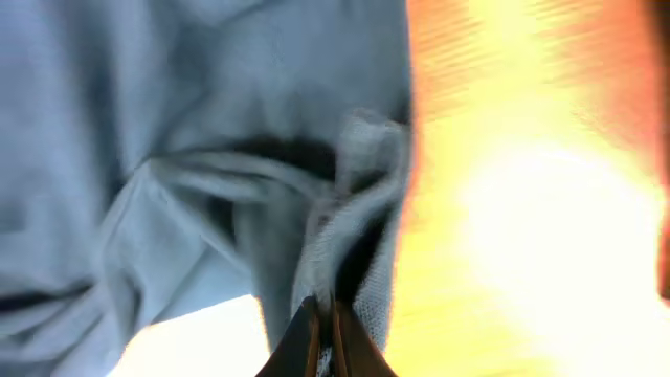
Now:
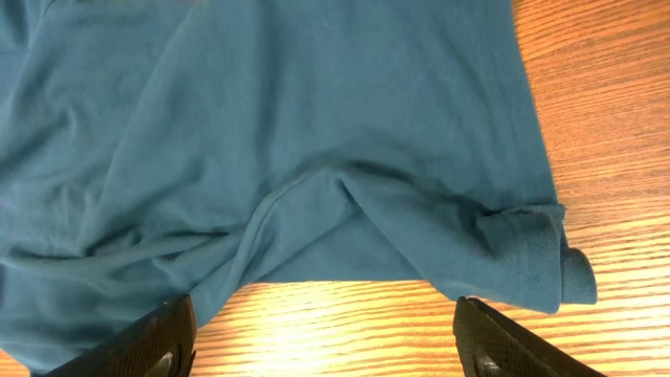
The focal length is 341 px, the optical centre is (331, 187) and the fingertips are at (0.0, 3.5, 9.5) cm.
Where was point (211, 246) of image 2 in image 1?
[76, 307]
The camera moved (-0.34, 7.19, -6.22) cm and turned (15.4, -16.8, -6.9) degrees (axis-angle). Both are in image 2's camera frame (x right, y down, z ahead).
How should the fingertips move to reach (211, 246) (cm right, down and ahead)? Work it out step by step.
Same point in image 1: (76, 307)
Lens distortion: small
With the camera's turn undone = (76, 307) rotated by (-15.4, 16.8, 6.9) degrees = (171, 366)
Shift in y = 366 - 246 = 120 px
Pixels from centre = 366 - 187 = 179 px
Depth = (focal length * move down - pixels from centre * move ahead) / shift = (341 * 7.19 - 179 * (-6.22)) / 120 = (2451.79 - (-1113.38)) / 120 = 3565.17 / 120 = 29.7 cm
Right of the camera = (x - centre x) * depth / focal length = (211 - 331) * 29.7 / 341 = -10.5 cm
Down from the camera = (y - centre y) * depth / focal length = (246 - 187) * 29.7 / 341 = 5.1 cm
Offset = (right, down, depth) - fingertips = (-10.5, 5.1, 29.7) - (0.0, 3.5, 9.5) = (-10.5, 1.6, 20.2) cm
Between the fingers? no
